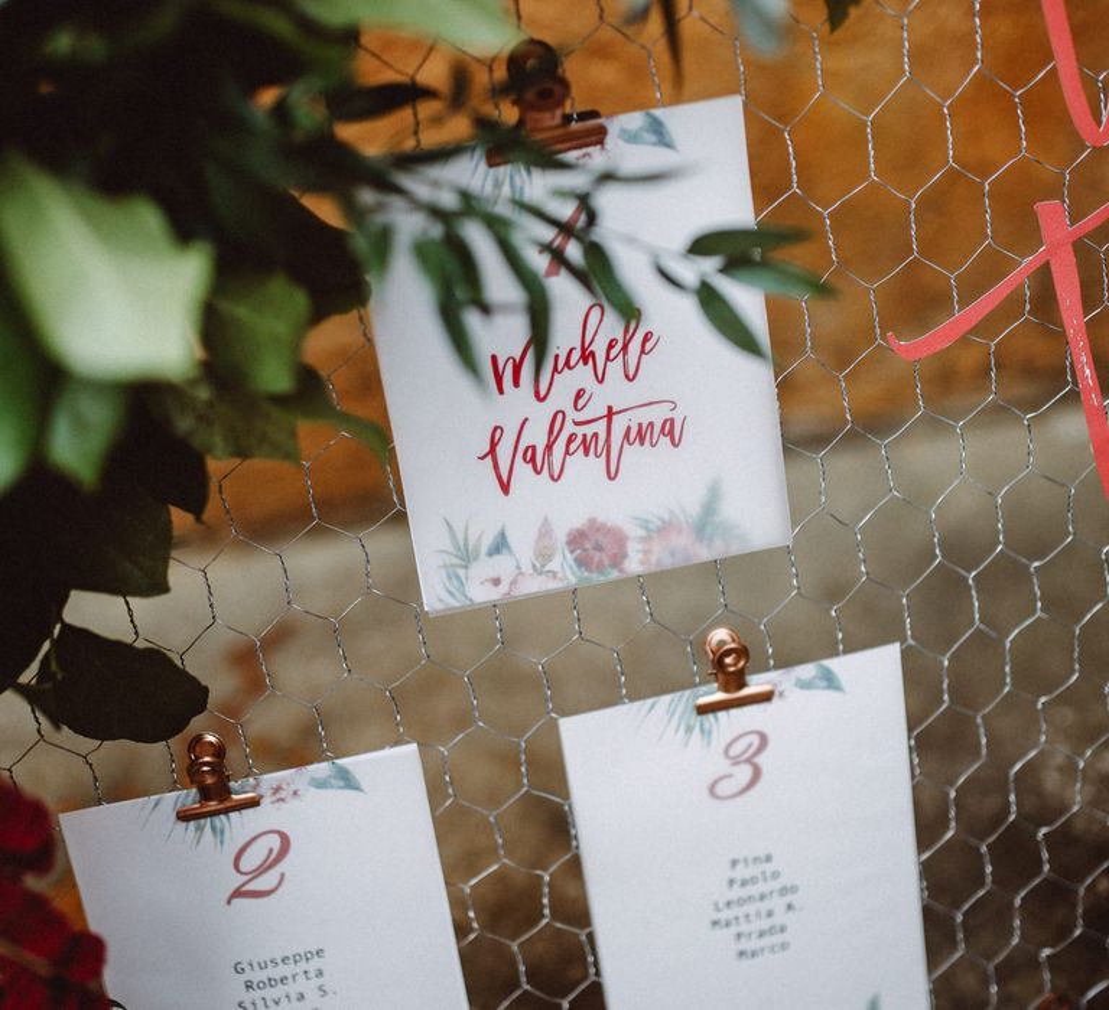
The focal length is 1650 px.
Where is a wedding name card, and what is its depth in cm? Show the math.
Position in the image: (597, 393)
Edges: (510, 596), (683, 107)
Span in pixels = √((683 - 510)² + (596 - 107)²) = 519 px
Physical span ≈ 15.0 cm
Depth = focal length × physical span / span in pixels = 1650 × 15.0 / 519 = 47.7 cm
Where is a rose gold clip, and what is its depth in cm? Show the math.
Position in the image: (548, 103)
Edges: (517, 45), (572, 150)
Span in pixels = √((572 - 517)² + (150 - 45)²) = 119 px
Physical span ≈ 3.2 cm
Depth = focal length × physical span / span in pixels = 1650 × 3.2 / 119 = 44.4 cm
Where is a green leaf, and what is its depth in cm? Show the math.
Position in the image: (114, 688)
Edges: (39, 671), (204, 709)
Span in pixels = √((204 - 39)² + (709 - 671)²) = 169 px
Physical span ≈ 4.5 cm
Depth = focal length × physical span / span in pixels = 1650 × 4.5 / 169 = 43.9 cm
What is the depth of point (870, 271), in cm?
50.3
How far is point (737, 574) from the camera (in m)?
0.523
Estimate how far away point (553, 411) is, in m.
0.476
